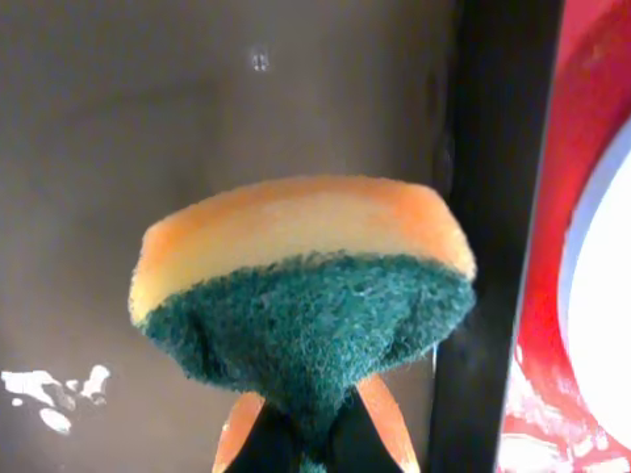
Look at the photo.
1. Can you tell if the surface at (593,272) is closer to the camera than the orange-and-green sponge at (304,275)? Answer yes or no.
no
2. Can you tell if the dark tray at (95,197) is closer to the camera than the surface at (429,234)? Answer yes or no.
no
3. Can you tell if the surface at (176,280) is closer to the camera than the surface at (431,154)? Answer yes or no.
yes
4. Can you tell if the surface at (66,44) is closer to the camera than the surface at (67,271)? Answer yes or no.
yes
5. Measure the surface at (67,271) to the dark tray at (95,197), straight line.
27mm
